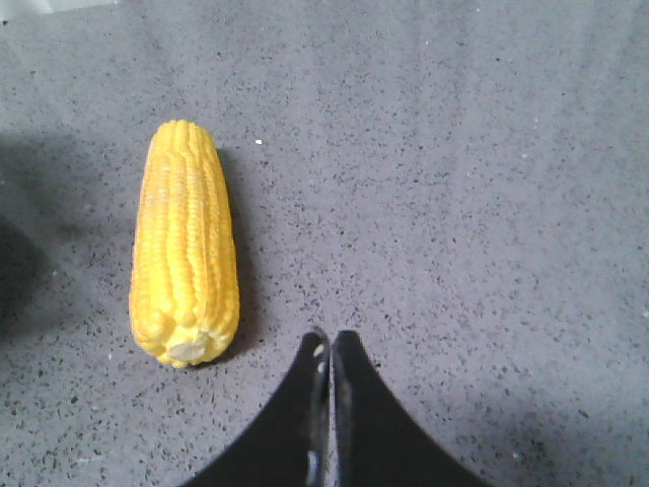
> So which is further, the spot at pixel x=356, y=292 or the spot at pixel x=340, y=383?
The spot at pixel x=356, y=292
> Give the 3D distance separating the spot at pixel x=559, y=328 and the spot at pixel x=340, y=383. Measure in millimetres.
188 mm
> Find the distance between the spot at pixel x=53, y=27 and the camera. Measure in millimetres.
498 mm
> What distance is the table at x=455, y=204 from the camera at (millimetres)?
299 mm
